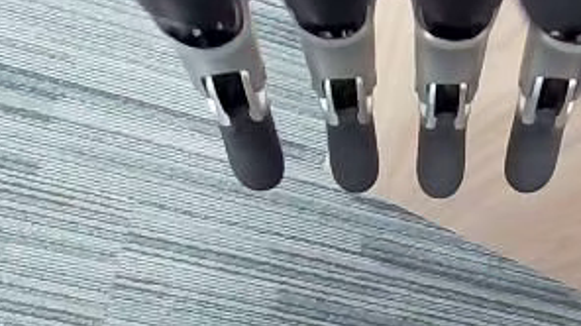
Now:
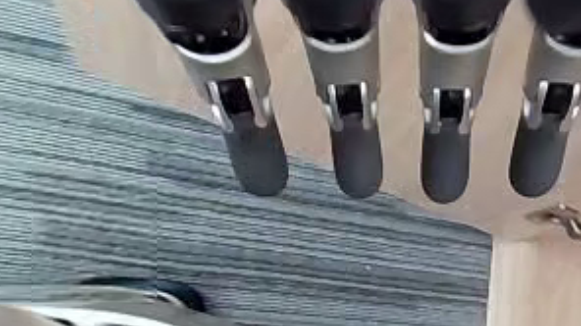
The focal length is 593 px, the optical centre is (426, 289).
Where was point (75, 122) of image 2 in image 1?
[309, 209]
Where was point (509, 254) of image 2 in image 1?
out of view
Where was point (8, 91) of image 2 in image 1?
hidden
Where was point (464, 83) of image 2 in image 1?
on the gripper
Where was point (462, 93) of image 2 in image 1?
on the gripper
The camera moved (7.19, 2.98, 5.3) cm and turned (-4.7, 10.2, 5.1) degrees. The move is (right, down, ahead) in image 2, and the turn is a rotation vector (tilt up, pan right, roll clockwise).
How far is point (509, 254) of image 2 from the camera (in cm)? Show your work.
Same point in image 1: out of view, so can't triangulate
Depth ~ 64.2 cm
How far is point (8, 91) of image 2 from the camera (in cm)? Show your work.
Same point in image 1: hidden, so can't triangulate
Depth ~ 51.2 cm
